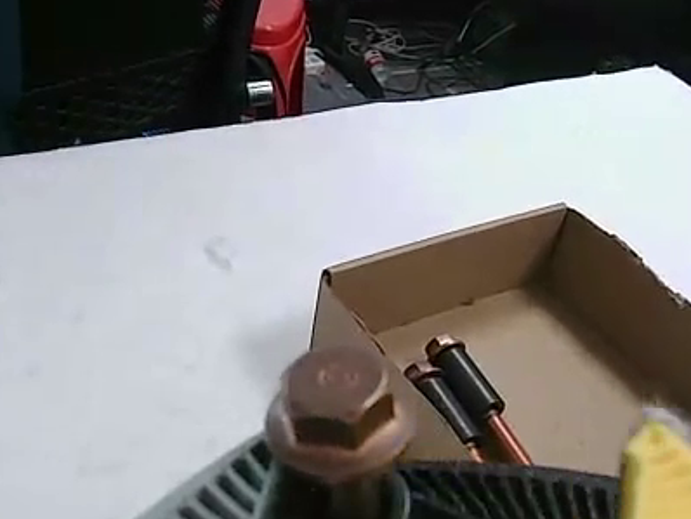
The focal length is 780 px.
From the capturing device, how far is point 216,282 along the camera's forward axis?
37.8 centimetres

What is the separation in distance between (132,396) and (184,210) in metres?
0.128

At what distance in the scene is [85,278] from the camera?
36.8cm

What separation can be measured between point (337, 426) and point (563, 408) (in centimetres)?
27.3

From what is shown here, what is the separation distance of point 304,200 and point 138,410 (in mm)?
170

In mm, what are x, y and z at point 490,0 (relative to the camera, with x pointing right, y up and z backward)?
(407, 726, -2206)

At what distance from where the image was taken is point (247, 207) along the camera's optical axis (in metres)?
0.428

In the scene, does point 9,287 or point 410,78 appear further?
point 410,78

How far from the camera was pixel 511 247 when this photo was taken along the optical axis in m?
0.383

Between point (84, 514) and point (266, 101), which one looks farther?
point (266, 101)

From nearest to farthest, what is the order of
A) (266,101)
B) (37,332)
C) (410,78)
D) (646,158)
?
1. (37,332)
2. (646,158)
3. (266,101)
4. (410,78)

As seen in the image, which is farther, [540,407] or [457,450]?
[540,407]

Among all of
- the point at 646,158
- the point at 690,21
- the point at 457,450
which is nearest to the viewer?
the point at 457,450

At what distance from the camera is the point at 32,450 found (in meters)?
0.294

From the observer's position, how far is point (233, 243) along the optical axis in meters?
0.403

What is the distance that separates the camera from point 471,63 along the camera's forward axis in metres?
2.145

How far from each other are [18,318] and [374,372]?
282 mm

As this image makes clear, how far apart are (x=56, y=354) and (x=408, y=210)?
0.689 ft

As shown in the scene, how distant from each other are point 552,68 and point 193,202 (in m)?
1.532

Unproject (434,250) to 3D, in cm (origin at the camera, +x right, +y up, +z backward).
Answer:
(4.0, 0.4, -35.1)

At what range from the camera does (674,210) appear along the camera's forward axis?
506 mm

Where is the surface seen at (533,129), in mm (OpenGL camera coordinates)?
(135, 93, -560)

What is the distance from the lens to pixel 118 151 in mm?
452
